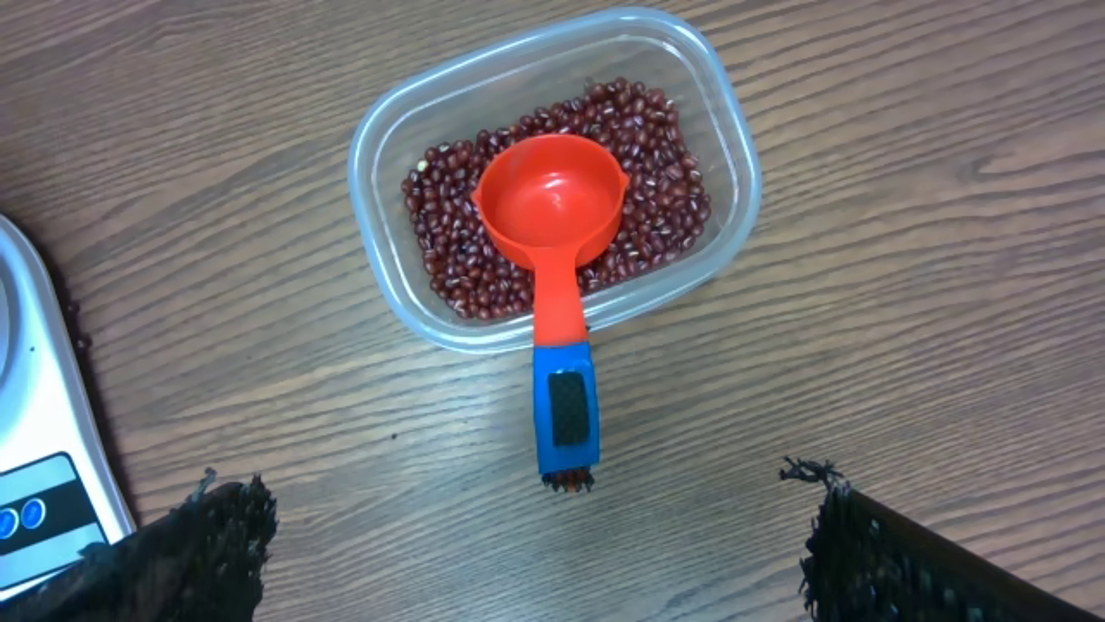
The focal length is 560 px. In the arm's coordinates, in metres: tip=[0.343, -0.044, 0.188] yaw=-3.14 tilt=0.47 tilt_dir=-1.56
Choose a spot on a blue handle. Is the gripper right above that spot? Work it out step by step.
Blue handle: pixel (565, 389)
Going straight down, the gripper lands at: (549, 419)
Gap right in the picture ~ 0.005 m
Gap up in the picture ~ 0.010 m
Picture right, in the arm's axes = (cos(yaw), sin(yaw)) = (cos(-3.14), sin(-3.14)) = (-1.000, -0.002)
Picture up, in the arm's axes = (-sin(yaw), cos(yaw)) = (0.002, -1.000)
Move = gap right * picture right + gap up * picture up = 0.005 * (-1.000, -0.002) + 0.010 * (0.002, -1.000) = (-0.005, -0.010) m
Goal = tip + move = (0.343, -0.044) + (-0.005, -0.010) = (0.338, -0.054) m
Length of the move = sqrt((-0.005)**2 + (-0.010)**2) = 0.011 m
Lined up (within 0.02 m)? 0.011 < 0.02, so yes
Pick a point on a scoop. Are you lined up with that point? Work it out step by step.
Scoop: pixel (546, 197)
Going straight down, the gripper lands at: (549, 419)
Gap right in the picture ~ -0.003 m
Gap up in the picture ~ 0.094 m
Picture right, in the arm's axes = (cos(yaw), sin(yaw)) = (cos(-3.14), sin(-3.14)) = (-1.000, -0.002)
Picture up, in the arm's axes = (-sin(yaw), cos(yaw)) = (0.002, -1.000)
Move = gap right * picture right + gap up * picture up = -0.003 * (-1.000, -0.002) + 0.094 * (0.002, -1.000) = (0.003, -0.094) m
Goal = tip + move = (0.343, -0.044) + (0.003, -0.094) = (0.346, -0.138) m
Length of the move = sqrt(0.003**2 + (-0.094)**2) = 0.094 m
Lined up (within 0.02 m)? 0.094 >= 0.02, so no
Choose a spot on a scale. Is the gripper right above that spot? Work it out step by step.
Scale: pixel (63, 508)
Going straight down, the gripper lands at: (549, 419)
Gap right in the picture ~ -0.241 m
Gap up in the picture ~ -0.060 m
Picture right, in the arm's axes = (cos(yaw), sin(yaw)) = (cos(-3.14), sin(-3.14)) = (-1.000, -0.002)
Picture up, in the arm's axes = (-sin(yaw), cos(yaw)) = (0.002, -1.000)
Move = gap right * picture right + gap up * picture up = -0.241 * (-1.000, -0.002) + (-0.060) * (0.002, -1.000) = (0.241, 0.060) m
Goal = tip + move = (0.343, -0.044) + (0.241, 0.060) = (0.584, 0.016) m
Length of the move = sqrt(0.241**2 + 0.060**2) = 0.248 m
Lined up (within 0.02 m)? 0.248 >= 0.02, so no
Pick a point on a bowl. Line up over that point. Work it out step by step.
Bowl: pixel (477, 92)
Going straight down, the gripper lands at: (549, 419)
Gap right in the picture ~ -0.033 m
Gap up in the picture ~ 0.132 m
Picture right, in the arm's axes = (cos(yaw), sin(yaw)) = (cos(-3.14), sin(-3.14)) = (-1.000, -0.002)
Picture up, in the arm's axes = (-sin(yaw), cos(yaw)) = (0.002, -1.000)
Move = gap right * picture right + gap up * picture up = -0.033 * (-1.000, -0.002) + 0.132 * (0.002, -1.000) = (0.033, -0.132) m
Goal = tip + move = (0.343, -0.044) + (0.033, -0.132) = (0.376, -0.176) m
Length of the move = sqrt(0.033**2 + (-0.132)**2) = 0.136 m
Lined up already (within 0.02 m)? 0.136 >= 0.02, so no
